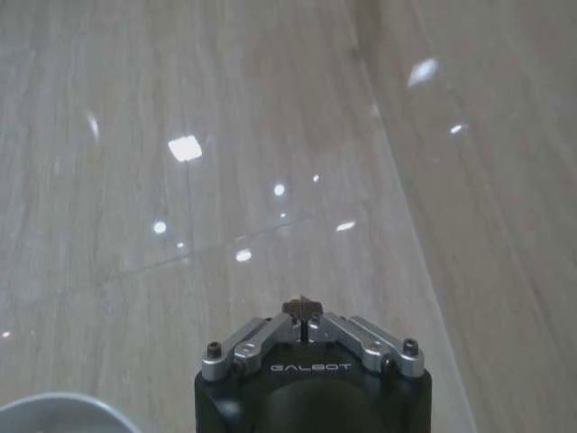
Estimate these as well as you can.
estimated depth of the spot at (65,325) (m) ... 0.610
lens-to-spot at (61,115) distance (m) ... 0.796
closest between the spot at (73,308) and the spot at (44,163) ... spot at (73,308)
lens-to-spot at (223,272) distance (m) ... 0.616
dist the spot at (61,115) to the spot at (508,130) (m) ... 1.002
